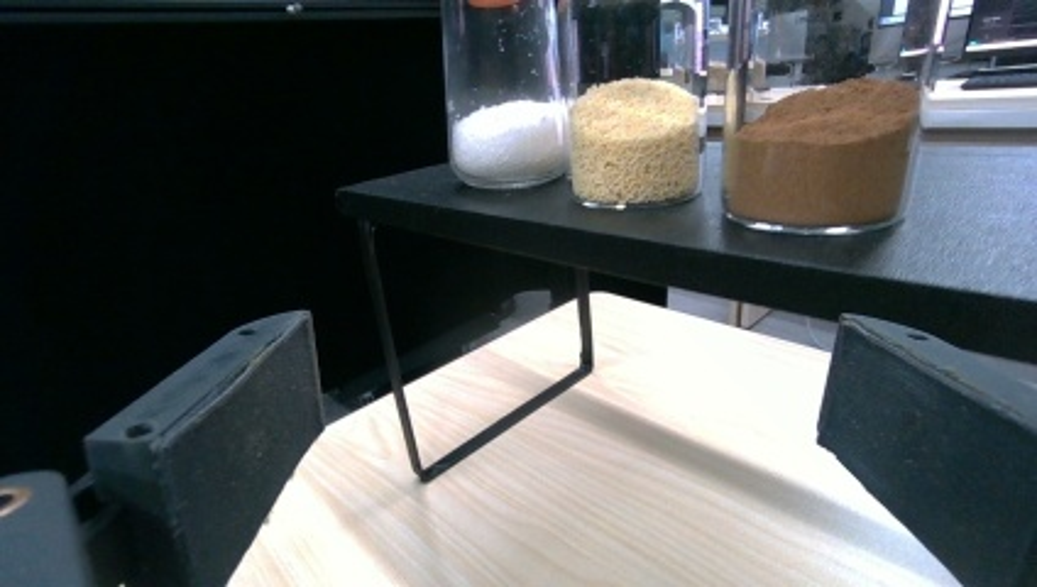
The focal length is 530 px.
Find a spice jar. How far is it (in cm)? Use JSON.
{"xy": [634, 59], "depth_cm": 19.7}
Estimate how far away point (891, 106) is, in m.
0.151
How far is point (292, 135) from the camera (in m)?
1.137
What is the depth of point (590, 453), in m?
0.407
